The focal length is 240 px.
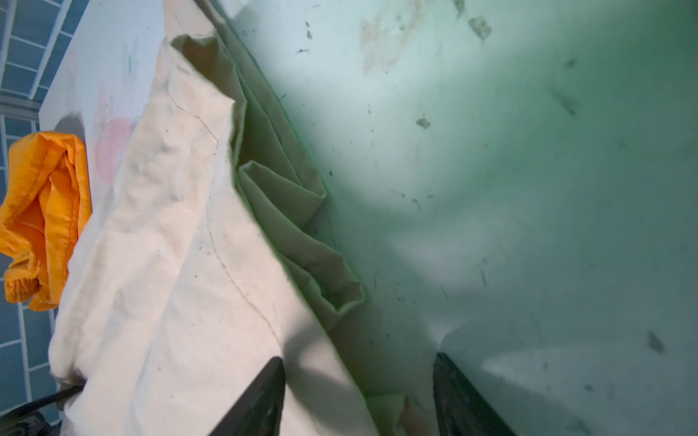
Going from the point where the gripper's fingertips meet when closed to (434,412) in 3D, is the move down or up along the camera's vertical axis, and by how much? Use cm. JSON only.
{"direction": "down", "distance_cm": 2.0}

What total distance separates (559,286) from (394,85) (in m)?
0.088

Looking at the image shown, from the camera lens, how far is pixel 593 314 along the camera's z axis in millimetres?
71

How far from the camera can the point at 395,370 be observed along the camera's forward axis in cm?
10.6

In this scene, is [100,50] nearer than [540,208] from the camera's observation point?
No

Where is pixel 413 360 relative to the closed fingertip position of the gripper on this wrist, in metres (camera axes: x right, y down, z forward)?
(0.026, 0.002, 0.007)

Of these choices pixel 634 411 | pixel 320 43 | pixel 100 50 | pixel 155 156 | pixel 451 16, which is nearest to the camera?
pixel 634 411

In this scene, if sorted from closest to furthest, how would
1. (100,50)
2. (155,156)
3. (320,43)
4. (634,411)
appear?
(634,411) < (320,43) < (155,156) < (100,50)

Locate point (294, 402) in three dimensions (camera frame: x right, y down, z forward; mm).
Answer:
(-22, 62, 92)

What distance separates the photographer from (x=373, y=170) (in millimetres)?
107

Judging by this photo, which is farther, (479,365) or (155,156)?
(155,156)

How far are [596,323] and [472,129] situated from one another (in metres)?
0.066

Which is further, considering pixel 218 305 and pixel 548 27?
pixel 218 305

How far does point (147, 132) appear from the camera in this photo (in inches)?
6.06

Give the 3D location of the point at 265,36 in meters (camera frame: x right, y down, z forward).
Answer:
(-0.049, -0.098, 0.137)

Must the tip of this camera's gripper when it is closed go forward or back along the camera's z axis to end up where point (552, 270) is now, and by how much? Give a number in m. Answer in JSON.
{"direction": "back", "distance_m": 0.019}

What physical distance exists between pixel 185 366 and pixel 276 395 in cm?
7.2

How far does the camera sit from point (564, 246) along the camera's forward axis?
0.074 metres

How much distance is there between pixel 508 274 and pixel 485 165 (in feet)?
0.115

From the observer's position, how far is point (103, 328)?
0.222 meters

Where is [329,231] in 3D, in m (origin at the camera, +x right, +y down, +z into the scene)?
(-0.012, 0.004, 0.121)

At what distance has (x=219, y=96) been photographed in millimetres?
109

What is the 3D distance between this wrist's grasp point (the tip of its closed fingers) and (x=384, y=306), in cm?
2.6

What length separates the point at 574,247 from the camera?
73 millimetres

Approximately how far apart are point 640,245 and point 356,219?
0.089m

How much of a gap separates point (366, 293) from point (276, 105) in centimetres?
10.1

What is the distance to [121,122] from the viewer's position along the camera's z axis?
0.878 feet
